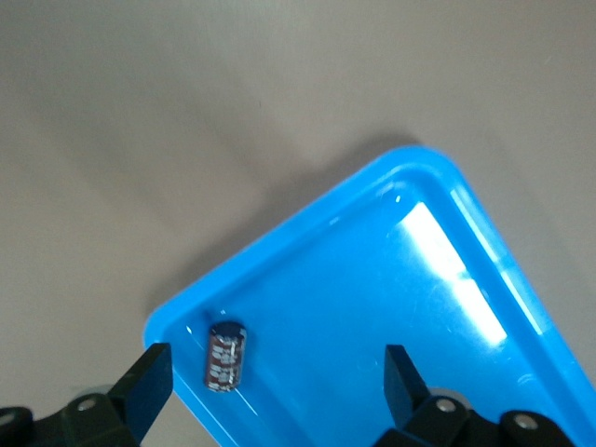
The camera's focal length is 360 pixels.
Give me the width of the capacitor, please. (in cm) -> Approximately 2.7 cm.
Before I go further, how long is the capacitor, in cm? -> It's about 5.2 cm long.
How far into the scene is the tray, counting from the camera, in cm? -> It's 28.2 cm away.
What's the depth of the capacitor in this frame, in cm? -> Around 26.9 cm.
